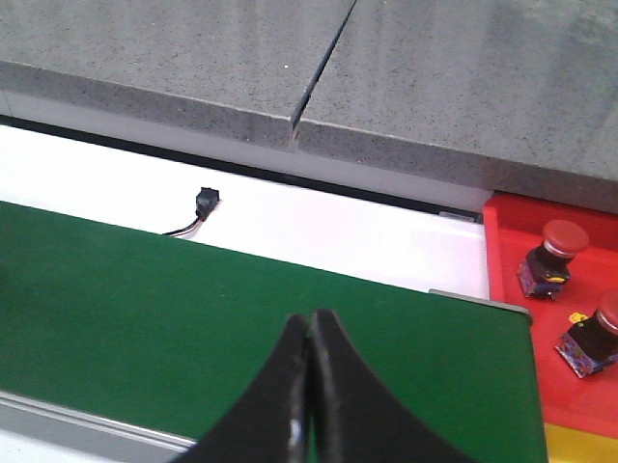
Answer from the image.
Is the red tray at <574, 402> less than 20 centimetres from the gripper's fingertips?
no
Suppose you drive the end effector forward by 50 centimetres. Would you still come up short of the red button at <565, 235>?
no
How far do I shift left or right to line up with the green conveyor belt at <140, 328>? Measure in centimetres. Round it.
12 to the left
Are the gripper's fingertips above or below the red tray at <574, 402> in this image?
above
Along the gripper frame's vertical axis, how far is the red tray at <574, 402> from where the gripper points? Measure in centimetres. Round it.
20 down
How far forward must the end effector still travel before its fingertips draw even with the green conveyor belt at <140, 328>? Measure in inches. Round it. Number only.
7
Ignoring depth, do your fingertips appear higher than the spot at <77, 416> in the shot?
yes
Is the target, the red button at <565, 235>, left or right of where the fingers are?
right
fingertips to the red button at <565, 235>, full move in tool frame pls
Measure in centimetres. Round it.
22 to the right; 9 down; 29 forward
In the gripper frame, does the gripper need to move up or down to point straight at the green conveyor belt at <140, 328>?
down
